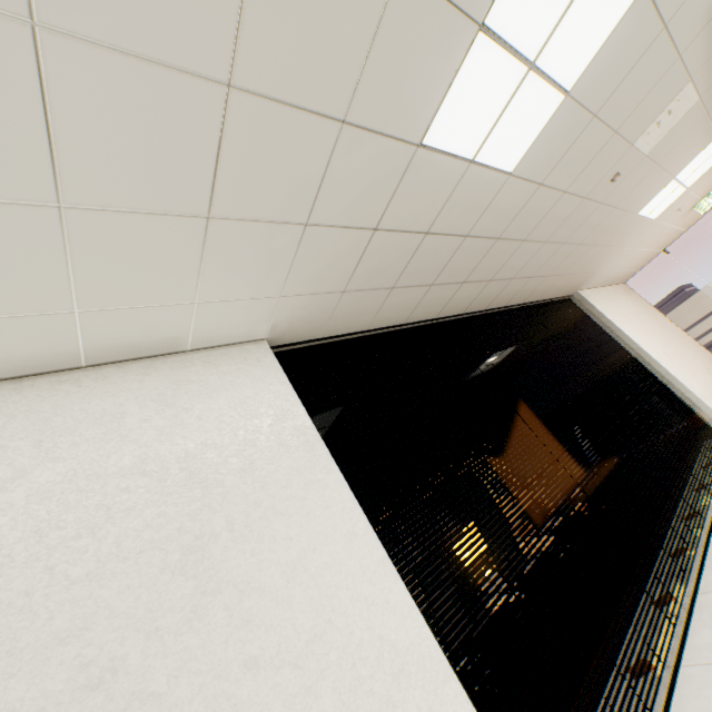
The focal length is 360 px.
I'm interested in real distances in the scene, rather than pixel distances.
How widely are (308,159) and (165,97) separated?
59cm

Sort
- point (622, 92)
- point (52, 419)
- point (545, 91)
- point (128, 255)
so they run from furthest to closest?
point (622, 92), point (545, 91), point (52, 419), point (128, 255)

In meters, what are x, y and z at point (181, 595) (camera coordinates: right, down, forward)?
(-0.68, 0.94, 1.39)

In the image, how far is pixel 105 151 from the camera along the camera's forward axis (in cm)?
117

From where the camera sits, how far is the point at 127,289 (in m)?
1.60

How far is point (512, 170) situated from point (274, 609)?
2.90m

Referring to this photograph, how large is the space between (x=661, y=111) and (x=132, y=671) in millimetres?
4817

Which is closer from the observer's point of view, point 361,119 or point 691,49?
point 361,119

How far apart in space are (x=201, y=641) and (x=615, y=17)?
3.51 meters

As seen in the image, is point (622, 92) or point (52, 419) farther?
point (622, 92)

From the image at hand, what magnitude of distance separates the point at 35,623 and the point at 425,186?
2582mm

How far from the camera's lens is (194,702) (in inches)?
48.1

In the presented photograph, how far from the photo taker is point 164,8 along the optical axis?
99 centimetres

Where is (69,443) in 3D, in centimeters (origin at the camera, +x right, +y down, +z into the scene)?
(-126, 38, 157)

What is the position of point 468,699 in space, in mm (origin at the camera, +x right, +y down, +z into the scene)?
(497, 1510, 1566)

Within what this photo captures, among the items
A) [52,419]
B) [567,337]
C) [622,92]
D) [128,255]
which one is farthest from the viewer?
[567,337]

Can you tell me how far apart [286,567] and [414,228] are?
2.08m

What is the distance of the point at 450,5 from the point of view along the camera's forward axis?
1.39 meters

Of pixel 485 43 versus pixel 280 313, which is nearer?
pixel 485 43

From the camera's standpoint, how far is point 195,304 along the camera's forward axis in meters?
1.87

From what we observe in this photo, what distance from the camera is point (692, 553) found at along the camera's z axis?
3.21 m

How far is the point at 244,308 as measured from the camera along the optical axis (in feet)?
6.87

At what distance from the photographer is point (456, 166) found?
2.12m
